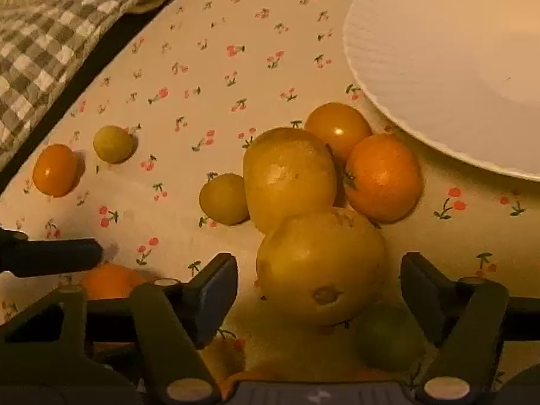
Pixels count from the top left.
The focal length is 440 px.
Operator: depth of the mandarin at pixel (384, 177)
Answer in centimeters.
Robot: ~18.0 cm.
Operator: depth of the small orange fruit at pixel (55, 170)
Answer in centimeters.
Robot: ~25.8 cm.
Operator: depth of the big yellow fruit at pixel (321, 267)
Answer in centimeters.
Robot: ~15.2 cm.
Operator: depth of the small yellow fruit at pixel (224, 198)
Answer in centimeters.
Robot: ~20.9 cm.
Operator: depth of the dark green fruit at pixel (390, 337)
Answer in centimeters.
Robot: ~14.7 cm.
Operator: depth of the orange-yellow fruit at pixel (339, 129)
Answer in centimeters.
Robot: ~20.7 cm.
